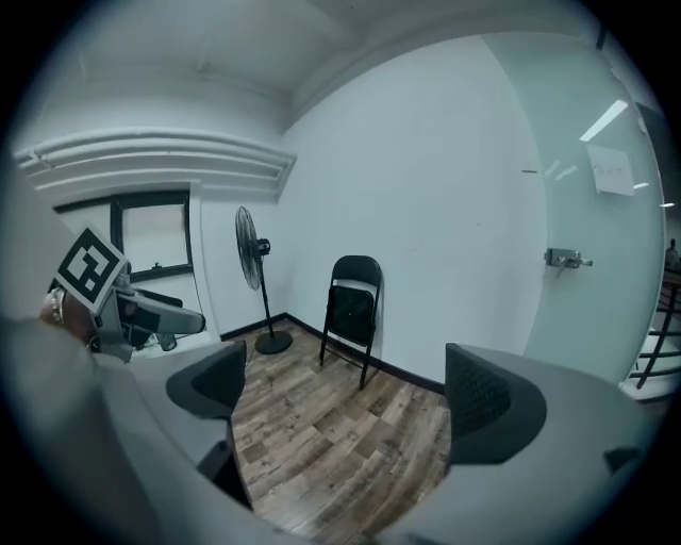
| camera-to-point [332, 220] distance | 1.31m |
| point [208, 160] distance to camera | 1.13m |
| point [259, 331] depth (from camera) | 1.79m |
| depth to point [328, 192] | 1.29m |
